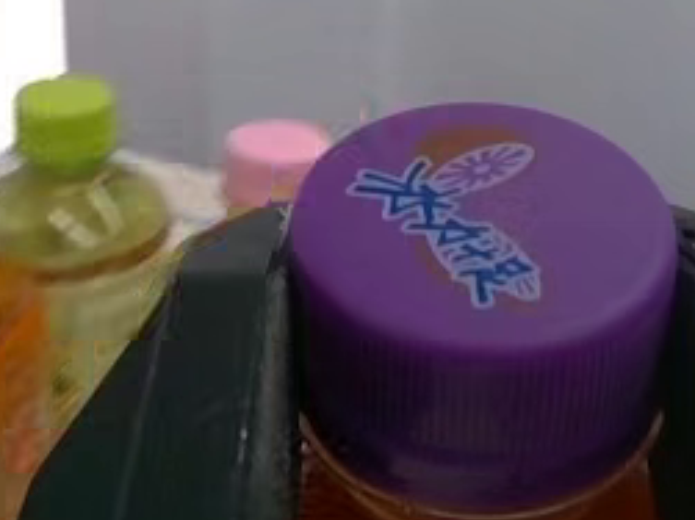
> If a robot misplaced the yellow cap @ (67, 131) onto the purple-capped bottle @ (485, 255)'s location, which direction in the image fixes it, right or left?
Left
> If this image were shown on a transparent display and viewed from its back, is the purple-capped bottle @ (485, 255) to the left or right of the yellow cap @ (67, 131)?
Left
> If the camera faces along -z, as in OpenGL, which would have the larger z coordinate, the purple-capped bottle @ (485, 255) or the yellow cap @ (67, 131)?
The purple-capped bottle
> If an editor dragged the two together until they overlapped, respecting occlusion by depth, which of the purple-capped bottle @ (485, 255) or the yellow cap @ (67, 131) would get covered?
The yellow cap
